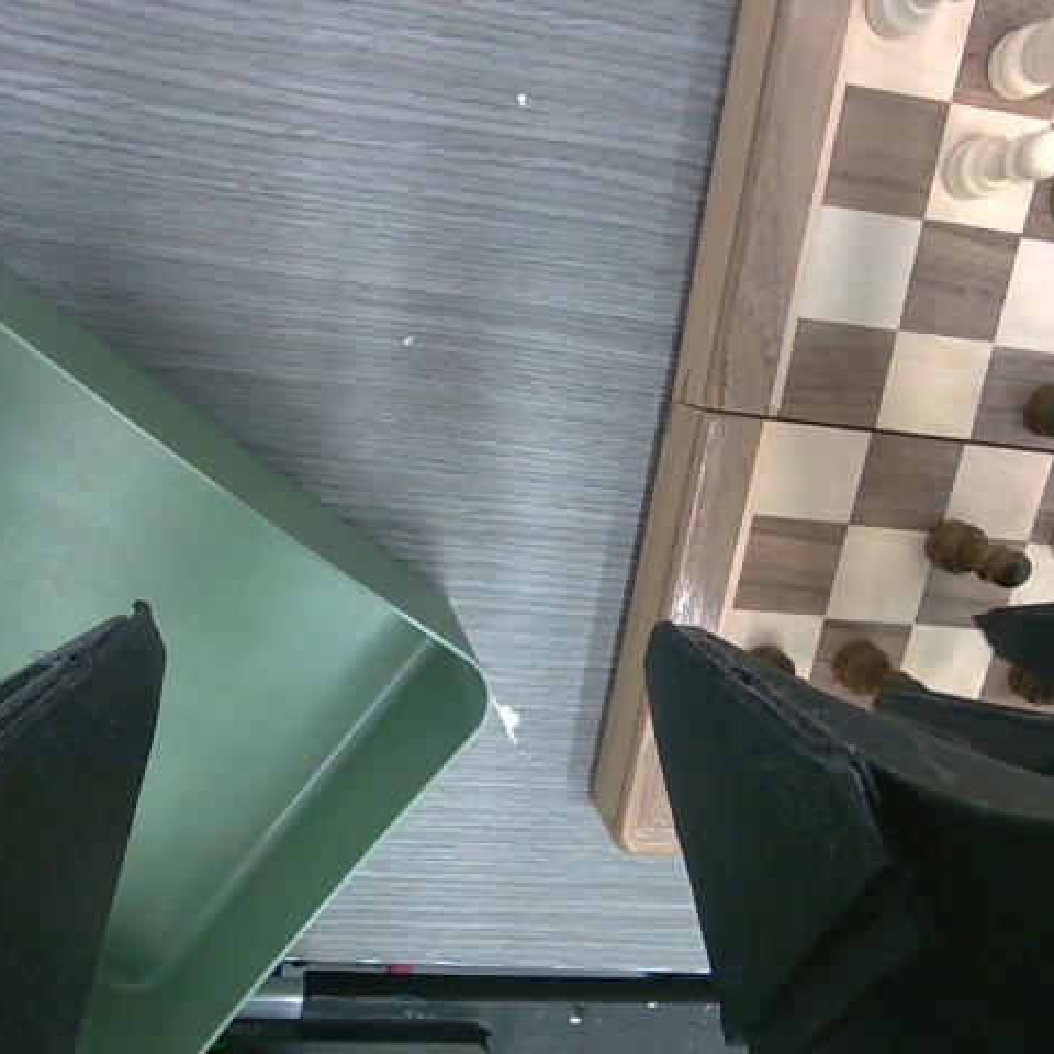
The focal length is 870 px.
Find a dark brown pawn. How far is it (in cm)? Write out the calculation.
Position in the image: (956, 547)
Opposite edges: (930, 533), (1024, 580)
Span in the image = sqrt((1024 - 930)**2 + (580 - 533)**2) = 105 px
True span ~ 2.9 cm
Distance = focal length * true span / span in the image = 870 * 2.9 / 105 = 24.0 cm
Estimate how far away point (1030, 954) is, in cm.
6.0
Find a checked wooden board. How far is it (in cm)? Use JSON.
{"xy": [877, 319], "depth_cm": 23.9}
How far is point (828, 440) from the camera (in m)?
0.246
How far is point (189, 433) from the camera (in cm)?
21.8
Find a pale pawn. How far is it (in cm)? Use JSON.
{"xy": [984, 163], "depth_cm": 22.2}
